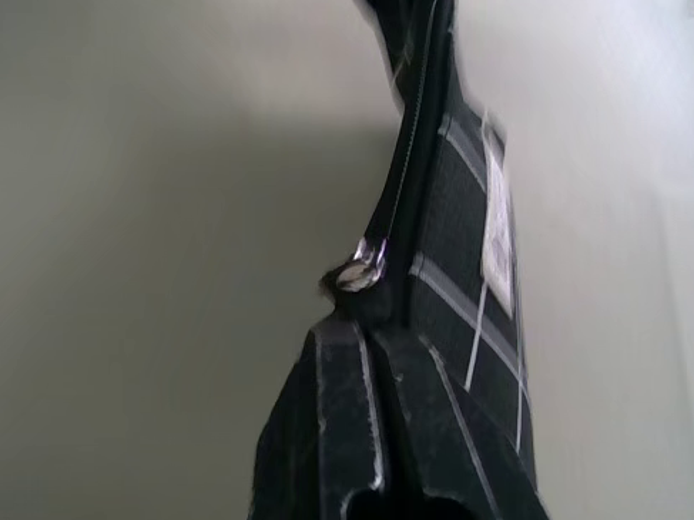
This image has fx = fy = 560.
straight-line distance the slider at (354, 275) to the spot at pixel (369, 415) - 3.8 cm
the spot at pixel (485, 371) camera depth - 10.8 cm
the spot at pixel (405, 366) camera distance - 7.1 cm
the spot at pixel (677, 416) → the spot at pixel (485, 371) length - 14.9 cm
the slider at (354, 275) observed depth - 9.9 cm
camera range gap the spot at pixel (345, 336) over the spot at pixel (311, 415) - 2.0 cm
